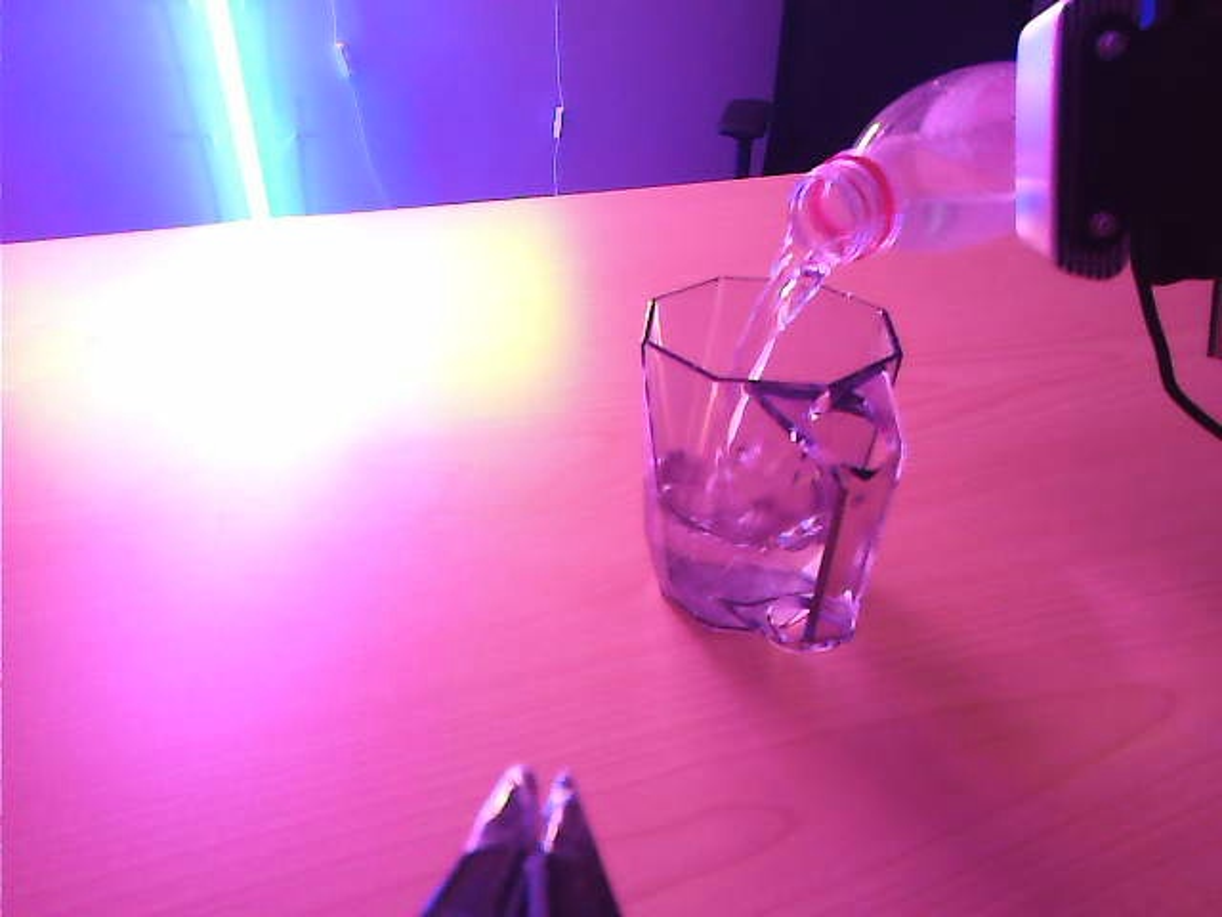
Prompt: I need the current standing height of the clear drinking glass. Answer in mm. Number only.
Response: 106

